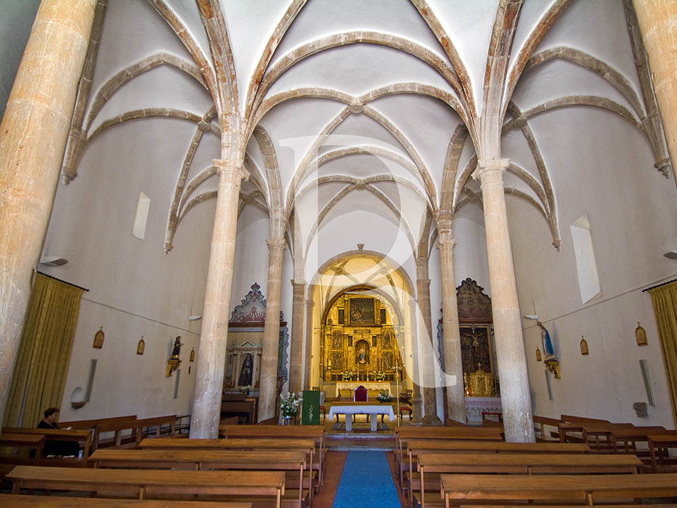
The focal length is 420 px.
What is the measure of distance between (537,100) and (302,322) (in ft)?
37.6

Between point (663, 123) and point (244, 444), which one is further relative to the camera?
point (244, 444)

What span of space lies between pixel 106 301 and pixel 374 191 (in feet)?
33.9

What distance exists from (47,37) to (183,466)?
4543 mm

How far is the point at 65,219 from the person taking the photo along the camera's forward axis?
9.72 metres

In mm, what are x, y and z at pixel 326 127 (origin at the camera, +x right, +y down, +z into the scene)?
(-353, -3962, 13274)

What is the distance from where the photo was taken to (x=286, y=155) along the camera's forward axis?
45.1ft

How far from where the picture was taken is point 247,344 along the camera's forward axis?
58.8 feet

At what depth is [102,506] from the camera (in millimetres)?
3179

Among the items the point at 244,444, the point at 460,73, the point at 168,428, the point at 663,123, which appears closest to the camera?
the point at 663,123

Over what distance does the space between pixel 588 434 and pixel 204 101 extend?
12057 millimetres

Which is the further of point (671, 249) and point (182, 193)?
point (182, 193)

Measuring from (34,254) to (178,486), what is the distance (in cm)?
226

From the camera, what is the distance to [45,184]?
356 centimetres

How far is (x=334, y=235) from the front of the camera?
762 inches

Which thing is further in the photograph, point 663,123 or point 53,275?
point 53,275

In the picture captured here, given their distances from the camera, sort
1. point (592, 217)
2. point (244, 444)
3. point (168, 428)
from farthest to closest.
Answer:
point (168, 428) > point (592, 217) > point (244, 444)

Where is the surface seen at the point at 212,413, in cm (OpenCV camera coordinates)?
(-222, 282, 756)

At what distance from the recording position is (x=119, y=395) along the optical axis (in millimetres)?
11773

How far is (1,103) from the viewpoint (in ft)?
22.9

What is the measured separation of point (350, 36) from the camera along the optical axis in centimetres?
997

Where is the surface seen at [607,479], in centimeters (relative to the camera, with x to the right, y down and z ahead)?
(232, 194, 356)

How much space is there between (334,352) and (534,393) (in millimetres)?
17176
